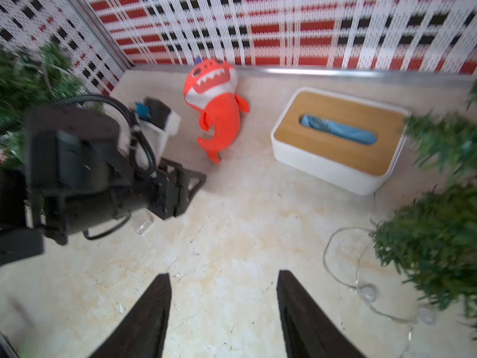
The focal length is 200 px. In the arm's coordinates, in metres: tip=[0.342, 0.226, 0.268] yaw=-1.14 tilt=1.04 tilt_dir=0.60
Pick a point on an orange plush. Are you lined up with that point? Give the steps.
Orange plush: at (210, 86)
Going straight down, the gripper lands at: (268, 304)
Offset right in the image: about -0.066 m
Offset up in the image: about 0.357 m
Image right, in the arm's axes = (cos(yaw), sin(yaw)) = (cos(-1.14), sin(-1.14)) = (0.418, -0.909)
Image up, in the arm's axes = (-sin(yaw), cos(yaw)) = (0.909, 0.418)
Move = offset right * image right + offset up * image up = -0.066 * (0.418, -0.909) + 0.357 * (0.909, 0.418) = (0.297, 0.209) m
New position = tip + move = (0.342, 0.226) + (0.297, 0.209) = (0.639, 0.435) m
Distance to move = sqrt(0.297^2 + 0.209^2) = 0.363 m
Lined up (within 0.02 m)? 0.363 >= 0.02, so no
